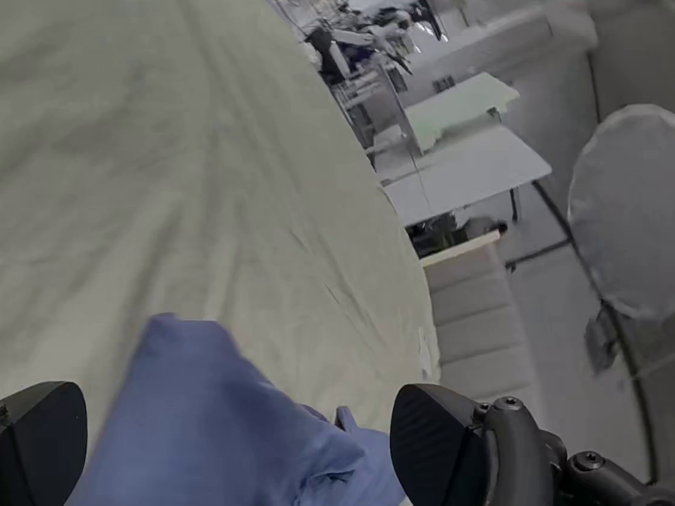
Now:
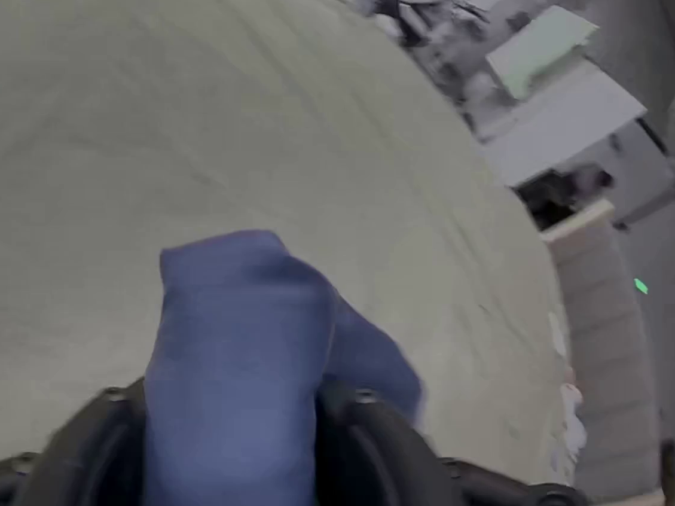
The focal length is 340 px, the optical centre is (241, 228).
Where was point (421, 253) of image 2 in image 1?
[199, 77]
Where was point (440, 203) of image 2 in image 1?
[264, 85]
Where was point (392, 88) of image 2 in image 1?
[250, 3]
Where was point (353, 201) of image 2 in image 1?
out of view
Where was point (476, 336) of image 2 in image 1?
[280, 224]
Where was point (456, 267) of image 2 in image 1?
[264, 139]
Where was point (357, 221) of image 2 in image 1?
out of view
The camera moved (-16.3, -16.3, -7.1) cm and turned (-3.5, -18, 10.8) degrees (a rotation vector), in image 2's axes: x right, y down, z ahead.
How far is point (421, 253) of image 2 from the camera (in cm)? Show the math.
Match in image 1: (199, 77)
Lens distortion: too large to triangulate
Depth ≈ 32.1 cm
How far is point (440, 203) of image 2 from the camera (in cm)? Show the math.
Match in image 1: (264, 85)
Lens distortion: too large to triangulate
Depth ≈ 40.6 cm
